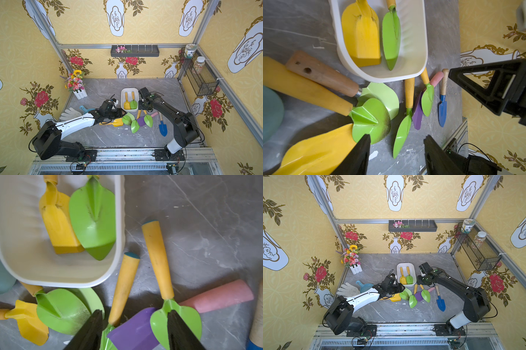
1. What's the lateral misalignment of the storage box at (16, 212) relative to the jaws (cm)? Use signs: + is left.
16.3
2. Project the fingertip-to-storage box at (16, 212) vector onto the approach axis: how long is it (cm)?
10.9
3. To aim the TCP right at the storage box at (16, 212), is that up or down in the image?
up
